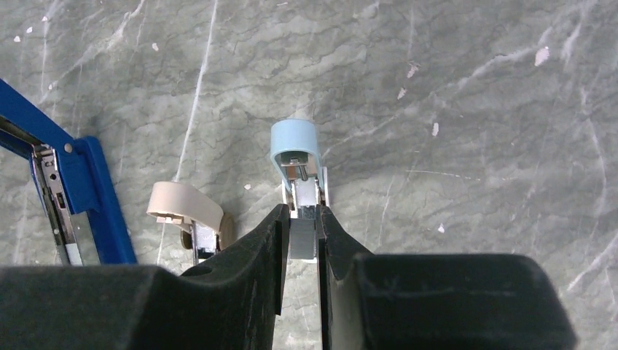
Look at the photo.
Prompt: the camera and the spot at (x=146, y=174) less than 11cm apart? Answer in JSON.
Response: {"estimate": false}

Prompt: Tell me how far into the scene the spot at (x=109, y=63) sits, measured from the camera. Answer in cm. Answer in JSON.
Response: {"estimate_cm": 20.7}

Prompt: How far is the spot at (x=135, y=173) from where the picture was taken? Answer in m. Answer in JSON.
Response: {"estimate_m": 0.220}

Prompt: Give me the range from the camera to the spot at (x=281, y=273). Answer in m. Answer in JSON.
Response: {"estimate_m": 0.116}

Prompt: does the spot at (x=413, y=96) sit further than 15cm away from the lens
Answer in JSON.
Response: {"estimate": true}

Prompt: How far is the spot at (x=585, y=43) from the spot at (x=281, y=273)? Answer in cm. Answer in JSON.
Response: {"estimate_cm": 22.3}

